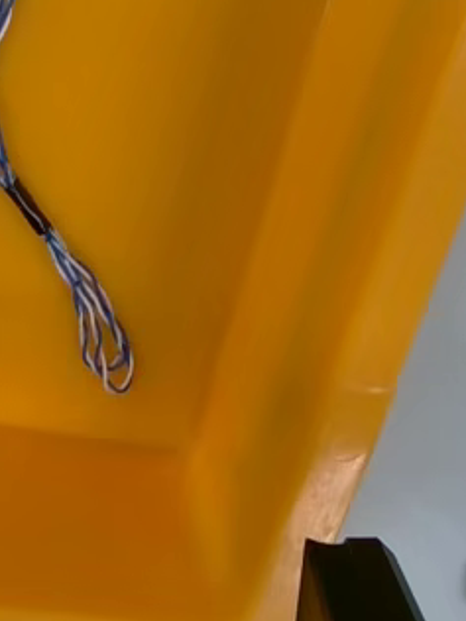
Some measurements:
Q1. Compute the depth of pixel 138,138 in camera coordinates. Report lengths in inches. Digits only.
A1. 8.4

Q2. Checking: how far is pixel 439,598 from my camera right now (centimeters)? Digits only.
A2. 32.5

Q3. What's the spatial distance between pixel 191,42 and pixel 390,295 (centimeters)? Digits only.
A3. 8.6

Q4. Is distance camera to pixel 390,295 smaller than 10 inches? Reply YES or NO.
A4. YES

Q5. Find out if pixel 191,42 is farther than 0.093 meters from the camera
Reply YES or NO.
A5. YES

